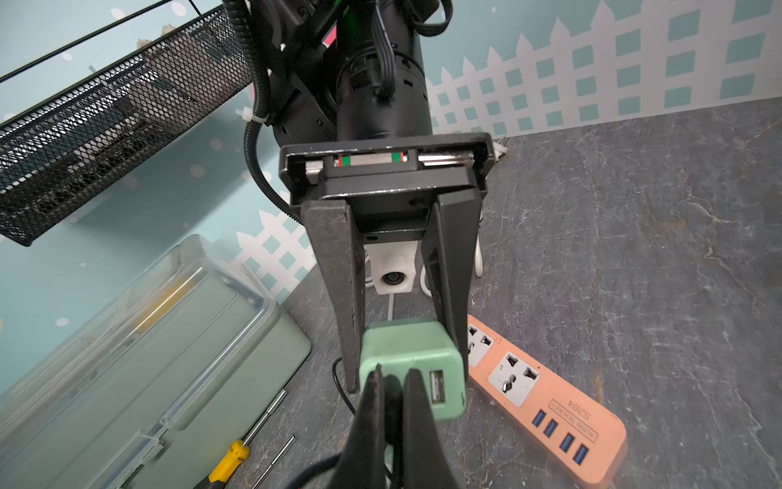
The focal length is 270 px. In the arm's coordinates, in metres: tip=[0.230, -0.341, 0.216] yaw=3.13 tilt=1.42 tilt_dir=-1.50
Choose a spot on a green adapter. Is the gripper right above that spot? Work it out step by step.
Green adapter: at (412, 344)
Where the gripper would land: below the image
Error right in the image ≈ 0.006 m
Error up in the image ≈ 0.017 m
Image right, in the arm's axes = (cos(yaw), sin(yaw)) = (cos(3.13), sin(3.13)) = (-1.000, 0.012)
Image up, in the arm's axes = (-sin(yaw), cos(yaw)) = (-0.012, -1.000)
Move = error right * image right + error up * image up = 0.006 * (-1.000, 0.012) + 0.017 * (-0.012, -1.000) = (-0.006, -0.017) m
New position = tip + move = (0.230, -0.341) + (-0.006, -0.017) = (0.224, -0.358) m
Length of the move = sqrt((-0.006)^2 + (-0.017)^2) = 0.018 m
Lined up (within 0.02 m)? 0.018 < 0.02, so yes
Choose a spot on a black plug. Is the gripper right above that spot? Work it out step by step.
Black plug: at (393, 395)
Where the gripper would land: below the image
Error right in the image ≈ 0.002 m
Error up in the image ≈ -0.004 m
Image right, in the arm's axes = (cos(yaw), sin(yaw)) = (cos(3.13), sin(3.13)) = (-1.000, 0.012)
Image up, in the arm's axes = (-sin(yaw), cos(yaw)) = (-0.012, -1.000)
Move = error right * image right + error up * image up = 0.002 * (-1.000, 0.012) + (-0.004) * (-0.012, -1.000) = (-0.002, 0.004) m
New position = tip + move = (0.230, -0.341) + (-0.002, 0.004) = (0.228, -0.337) m
Length of the move = sqrt((-0.002)^2 + 0.004^2) = 0.004 m
Lined up (within 0.02 m)? 0.004 < 0.02, so yes
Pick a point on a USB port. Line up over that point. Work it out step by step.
USB port: at (437, 387)
Where the gripper would land: below the image
Error right in the image ≈ 0.010 m
Error up in the image ≈ 0.005 m
Image right, in the arm's axes = (cos(yaw), sin(yaw)) = (cos(3.13), sin(3.13)) = (-1.000, 0.012)
Image up, in the arm's axes = (-sin(yaw), cos(yaw)) = (-0.012, -1.000)
Move = error right * image right + error up * image up = 0.010 * (-1.000, 0.012) + 0.005 * (-0.012, -1.000) = (-0.010, -0.005) m
New position = tip + move = (0.230, -0.341) + (-0.010, -0.005) = (0.220, -0.346) m
Length of the move = sqrt((-0.010)^2 + (-0.005)^2) = 0.011 m
Lined up before the move (within 0.02 m)? 0.011 < 0.02, so yes
